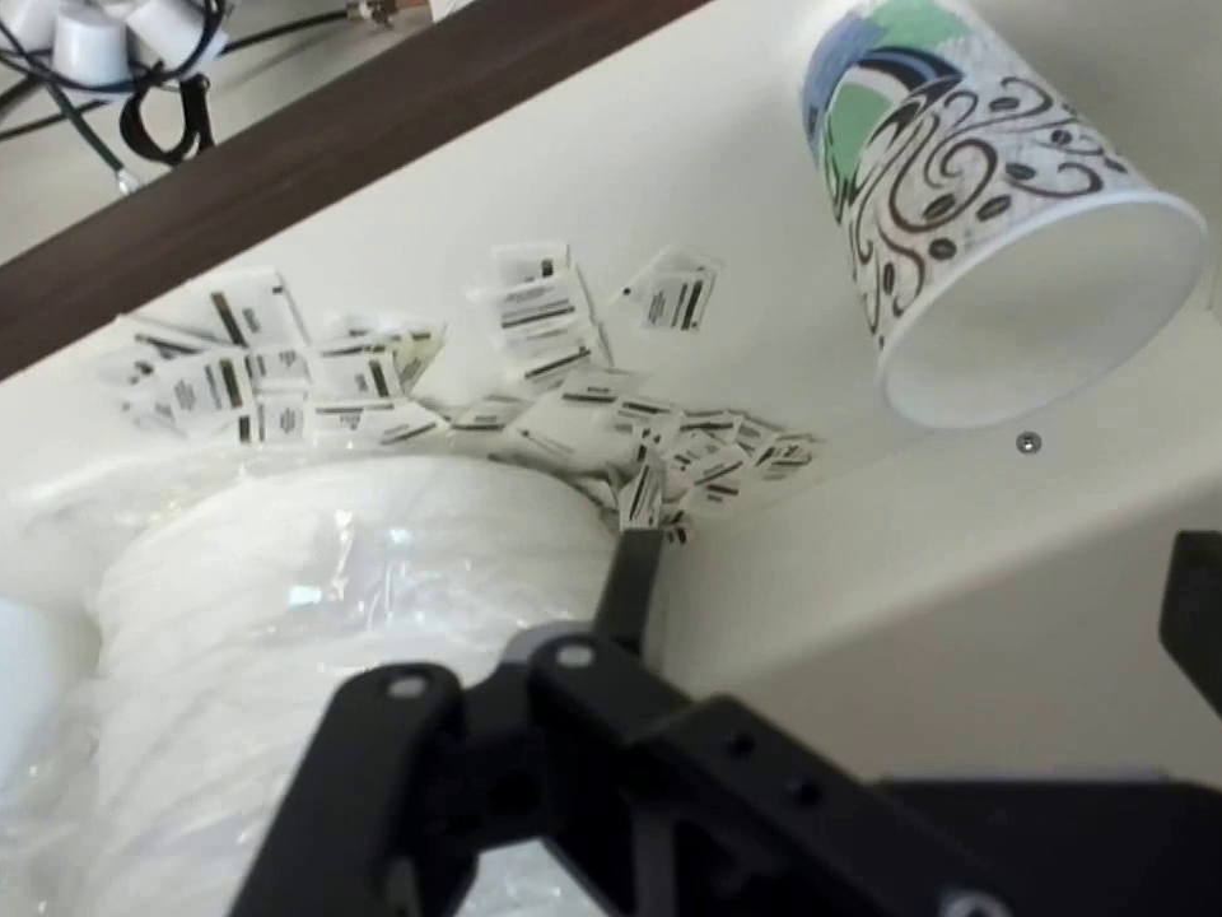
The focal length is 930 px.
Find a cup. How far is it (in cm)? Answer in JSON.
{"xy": [1027, 259], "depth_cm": 21.7}
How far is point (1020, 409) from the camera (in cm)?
27.6
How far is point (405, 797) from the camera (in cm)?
9.0
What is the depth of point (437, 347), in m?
0.343
